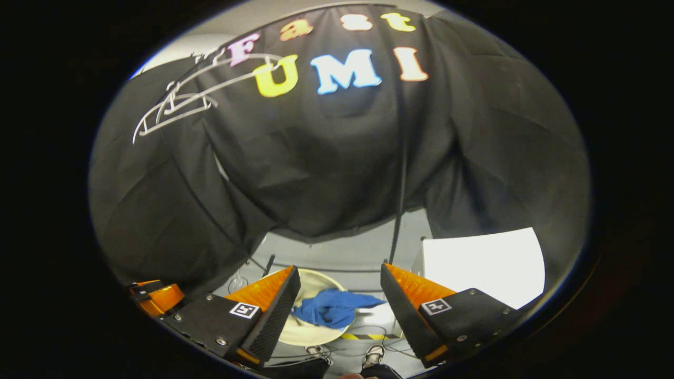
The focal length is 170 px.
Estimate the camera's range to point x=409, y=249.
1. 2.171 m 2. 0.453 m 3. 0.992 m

3

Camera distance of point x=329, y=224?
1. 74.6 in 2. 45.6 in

2

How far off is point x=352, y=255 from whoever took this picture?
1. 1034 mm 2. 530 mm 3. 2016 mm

1

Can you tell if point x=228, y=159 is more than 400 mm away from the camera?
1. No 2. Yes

2

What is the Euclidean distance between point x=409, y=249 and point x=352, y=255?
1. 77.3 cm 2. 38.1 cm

2

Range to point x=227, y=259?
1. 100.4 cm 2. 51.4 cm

1

